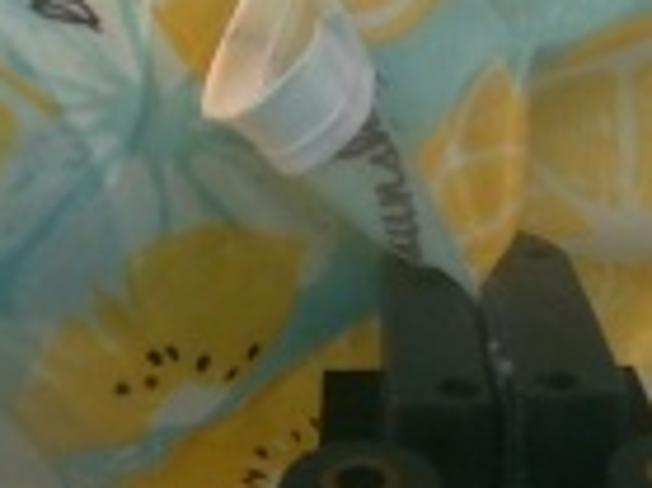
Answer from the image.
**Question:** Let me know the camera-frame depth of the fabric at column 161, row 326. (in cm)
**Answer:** 10.8 centimetres

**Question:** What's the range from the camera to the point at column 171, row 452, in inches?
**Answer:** 4.7 inches

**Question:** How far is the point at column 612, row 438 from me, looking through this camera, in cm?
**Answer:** 8.2 centimetres

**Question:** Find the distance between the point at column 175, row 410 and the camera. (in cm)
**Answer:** 11.5 centimetres

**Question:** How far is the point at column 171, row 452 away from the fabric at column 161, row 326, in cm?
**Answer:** 1.9 centimetres

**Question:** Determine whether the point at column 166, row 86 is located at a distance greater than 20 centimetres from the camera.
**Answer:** no

